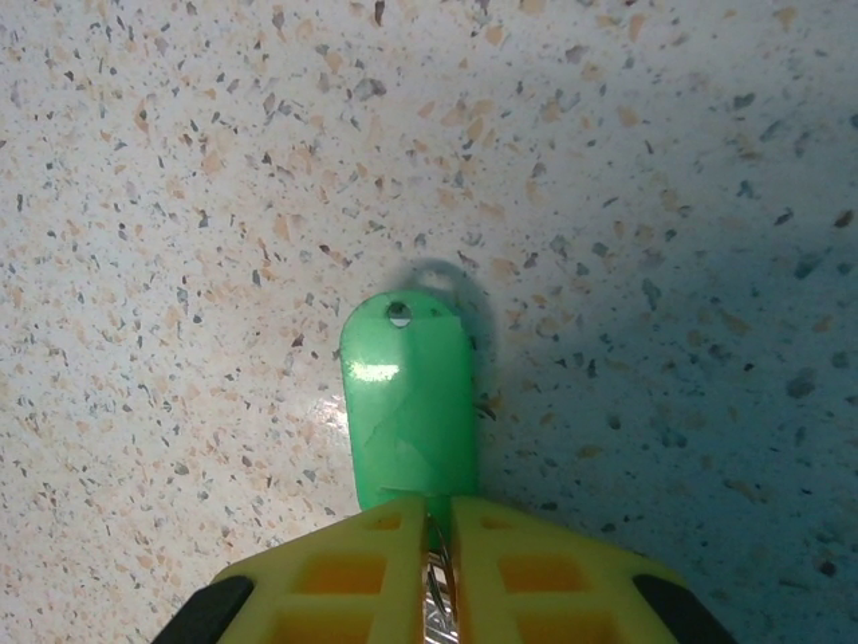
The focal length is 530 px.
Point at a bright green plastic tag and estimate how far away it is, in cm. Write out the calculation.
Location: (404, 342)
Endpoints: (349, 420), (473, 413)
Apparent span = sqrt((473 - 349)^2 + (420 - 413)^2) = 124 px
Actual span ≈ 2.2 cm
Depth = focal length * actual span / apparent span = 530 * 2.2 / 124 = 9.4 cm
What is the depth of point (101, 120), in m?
0.112
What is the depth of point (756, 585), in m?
0.078
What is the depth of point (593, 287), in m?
0.080
